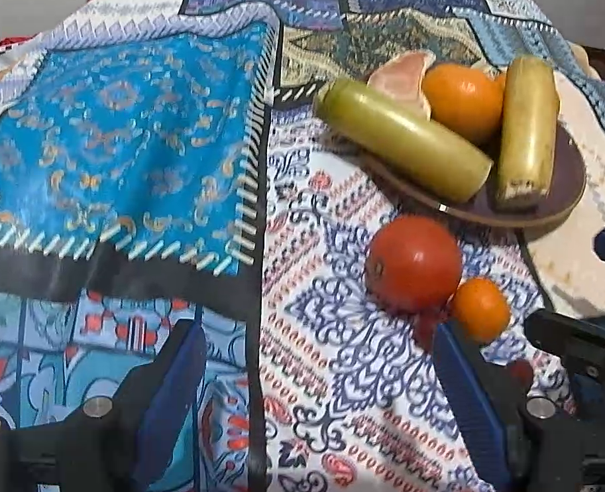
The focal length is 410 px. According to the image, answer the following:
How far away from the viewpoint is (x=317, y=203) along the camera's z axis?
241 millimetres

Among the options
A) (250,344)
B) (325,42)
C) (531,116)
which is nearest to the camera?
(250,344)

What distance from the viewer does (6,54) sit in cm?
55.7

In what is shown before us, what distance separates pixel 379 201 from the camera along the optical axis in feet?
0.817

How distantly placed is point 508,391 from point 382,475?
10.6 cm

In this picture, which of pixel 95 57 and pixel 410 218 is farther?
pixel 95 57

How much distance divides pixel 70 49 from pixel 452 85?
37.1 cm

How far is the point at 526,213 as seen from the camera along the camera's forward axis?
233mm

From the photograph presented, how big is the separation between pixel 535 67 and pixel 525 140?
62 mm

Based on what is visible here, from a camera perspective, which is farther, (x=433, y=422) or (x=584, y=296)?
(x=584, y=296)

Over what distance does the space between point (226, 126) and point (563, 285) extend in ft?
0.815

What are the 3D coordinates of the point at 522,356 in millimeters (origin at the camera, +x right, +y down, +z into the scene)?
(118, 62, 193)

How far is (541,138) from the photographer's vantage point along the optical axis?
217 millimetres

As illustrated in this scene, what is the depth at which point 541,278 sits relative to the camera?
22.2cm

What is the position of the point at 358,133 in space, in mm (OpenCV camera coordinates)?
(34, -68, 239)

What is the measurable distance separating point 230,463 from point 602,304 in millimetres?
236

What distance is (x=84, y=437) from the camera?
6.6 centimetres

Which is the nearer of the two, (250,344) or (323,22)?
(250,344)

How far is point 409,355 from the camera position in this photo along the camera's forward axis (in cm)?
19.6

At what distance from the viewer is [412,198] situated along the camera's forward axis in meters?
0.253

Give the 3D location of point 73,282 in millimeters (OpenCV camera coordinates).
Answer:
(-134, 23, 211)

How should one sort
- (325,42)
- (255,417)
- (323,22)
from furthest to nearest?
(323,22), (325,42), (255,417)

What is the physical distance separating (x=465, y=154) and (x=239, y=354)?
0.167 meters
